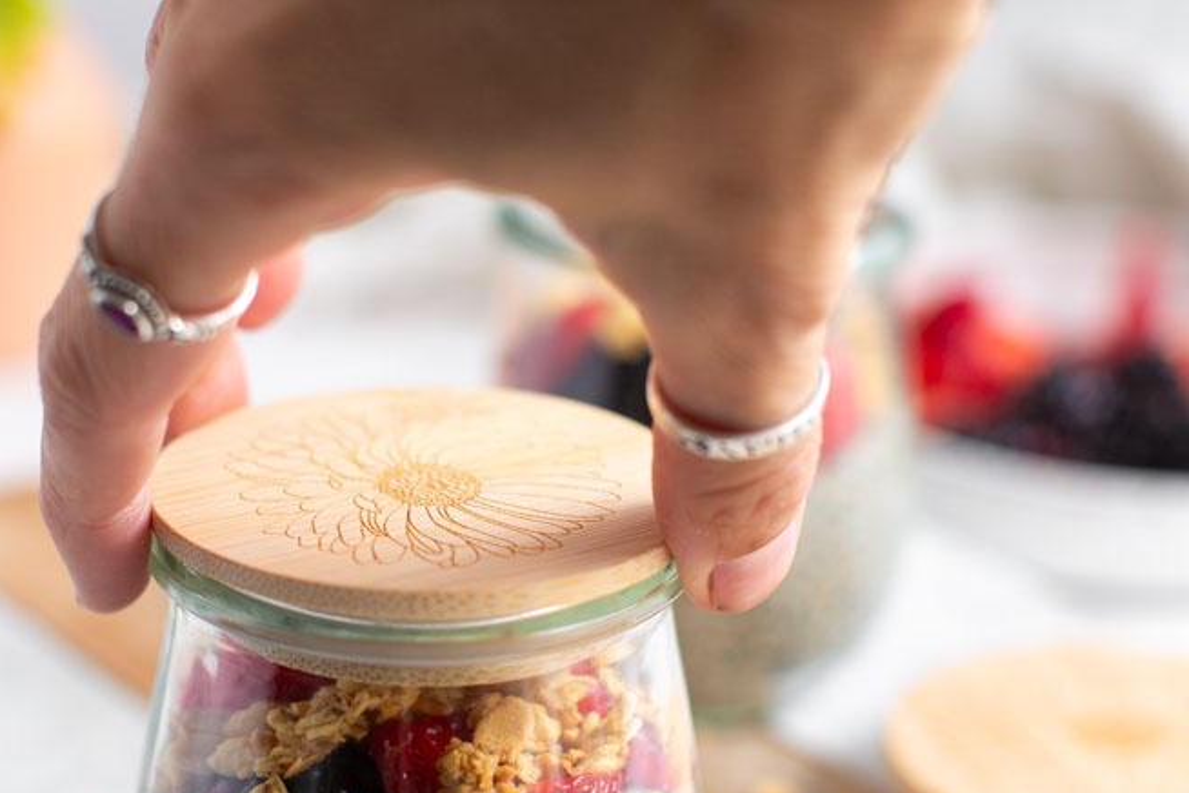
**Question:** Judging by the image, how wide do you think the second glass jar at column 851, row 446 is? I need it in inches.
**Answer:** 3.1 in

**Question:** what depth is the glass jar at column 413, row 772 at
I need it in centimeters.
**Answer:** That's 43.1 cm.

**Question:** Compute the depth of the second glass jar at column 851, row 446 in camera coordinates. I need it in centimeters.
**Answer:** Around 58.2 cm.

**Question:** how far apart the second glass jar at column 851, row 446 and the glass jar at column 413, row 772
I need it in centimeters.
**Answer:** Somewhere around 17.6 cm.

